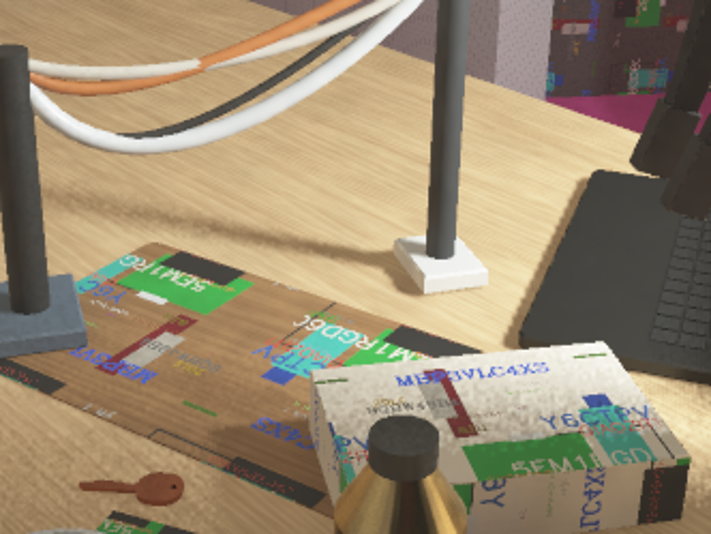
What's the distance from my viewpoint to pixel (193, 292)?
919 mm
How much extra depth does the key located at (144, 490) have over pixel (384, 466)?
180 mm
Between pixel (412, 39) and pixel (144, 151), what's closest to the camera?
pixel (144, 151)
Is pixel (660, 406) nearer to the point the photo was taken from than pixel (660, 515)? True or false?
false
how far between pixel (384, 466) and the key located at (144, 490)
225 mm
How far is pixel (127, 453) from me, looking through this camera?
746 mm
